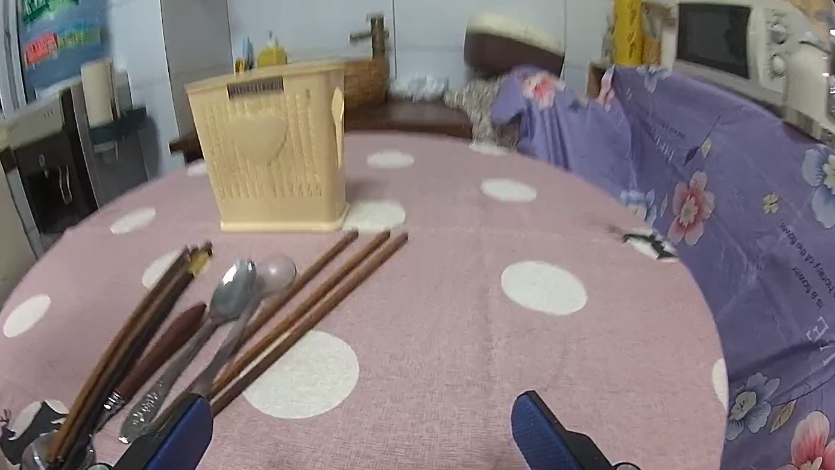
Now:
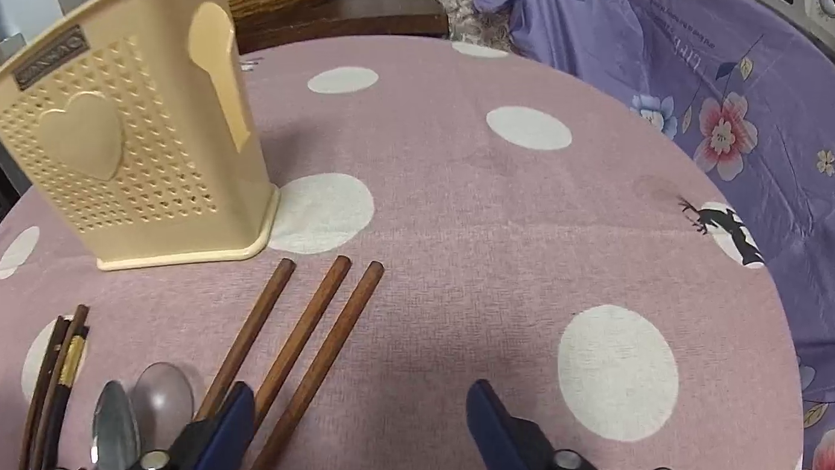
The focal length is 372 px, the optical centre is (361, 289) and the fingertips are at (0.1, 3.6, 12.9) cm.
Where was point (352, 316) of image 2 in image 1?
[388, 254]
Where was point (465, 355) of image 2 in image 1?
[448, 271]
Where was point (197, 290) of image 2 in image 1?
[296, 240]
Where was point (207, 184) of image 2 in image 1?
[320, 181]
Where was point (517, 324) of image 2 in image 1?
[480, 263]
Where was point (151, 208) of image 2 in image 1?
[282, 187]
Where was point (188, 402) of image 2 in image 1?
[291, 274]
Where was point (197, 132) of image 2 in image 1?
[324, 152]
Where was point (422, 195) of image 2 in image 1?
[434, 214]
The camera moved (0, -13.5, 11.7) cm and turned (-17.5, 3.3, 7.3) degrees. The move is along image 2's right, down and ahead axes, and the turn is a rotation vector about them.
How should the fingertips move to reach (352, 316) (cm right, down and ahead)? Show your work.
In image 1: (388, 254)
Lens distortion: small
With the camera's turn undone = (388, 254) rotated by (17.5, -3.3, -7.3) degrees = (355, 130)
Parallax in y = 130 - 316 = -186 px
Pixels from centre = 130 - 289 = -159 px
Depth = (focal length × move down - pixels from centre × move ahead) / parallax = (372 × (-13.5) - (-159) × 11.7) / (-186) = (-5022 - (-1860.3)) / (-186) = -3161.7 / (-186) = 17.0 cm
Right of the camera = (x - centre x) × depth / focal length = (352 - 361) × 17.0 / 372 = -0.4 cm
Down from the camera = (y - centre y) × depth / focal length = (316 - 289) × 17.0 / 372 = 1.2 cm
Offset = (right, down, depth) - fingertips = (-0.4, 1.2, 17.0) - (0.1, 3.6, 12.9) = (-0.5, -2.4, 4.1) cm
Between the fingers? no
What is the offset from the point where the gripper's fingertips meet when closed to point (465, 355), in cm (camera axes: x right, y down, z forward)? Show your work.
In image 1: (448, 271)
Lens distortion: small
With the camera's turn undone = (448, 271) rotated by (17.5, -3.3, -7.3) degrees = (420, 142)
Parallax in y = 142 - 355 = -213 px
Pixels from centre = 142 - 289 = -147 px
Depth = (focal length × move down - pixels from centre × move ahead) / parallax = (372 × (-13.5) - (-147) × 11.7) / (-213) = (-5022 - (-1719.9)) / (-213) = -3302.1 / (-213) = 15.5 cm
Right of the camera ≈ 4.5 cm
Down from the camera ≈ 2.9 cm
Offset = (right, down, depth) - fingertips = (4.5, 2.9, 15.5) - (0.1, 3.6, 12.9) = (4.4, -0.7, 2.6) cm
Between the fingers? no
